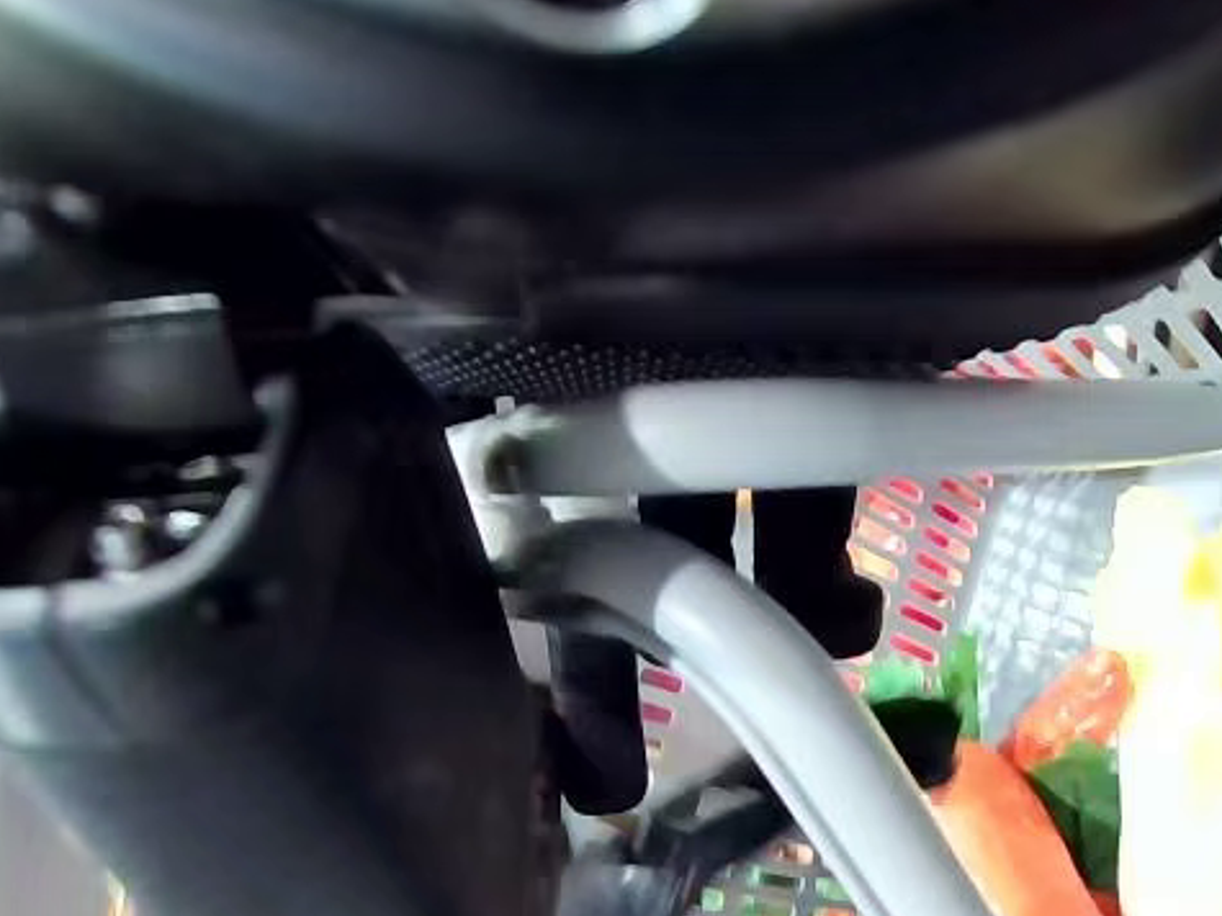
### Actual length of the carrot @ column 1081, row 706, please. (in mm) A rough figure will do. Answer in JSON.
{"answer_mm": 60}

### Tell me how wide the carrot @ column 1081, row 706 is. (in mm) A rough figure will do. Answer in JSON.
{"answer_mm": 32}

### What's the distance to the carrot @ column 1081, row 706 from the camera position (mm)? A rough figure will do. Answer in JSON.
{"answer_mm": 310}

